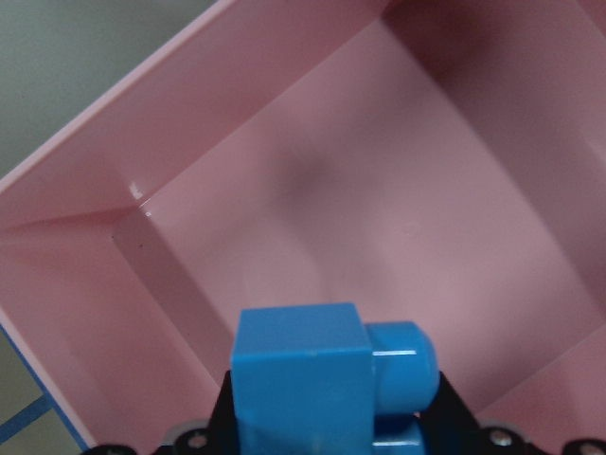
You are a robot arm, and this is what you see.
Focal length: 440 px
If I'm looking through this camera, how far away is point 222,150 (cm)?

26.7

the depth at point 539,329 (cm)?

25.4

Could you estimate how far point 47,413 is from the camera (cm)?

28.3

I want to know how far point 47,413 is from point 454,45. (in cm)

34.0

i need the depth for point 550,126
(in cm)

25.1

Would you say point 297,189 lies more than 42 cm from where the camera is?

no

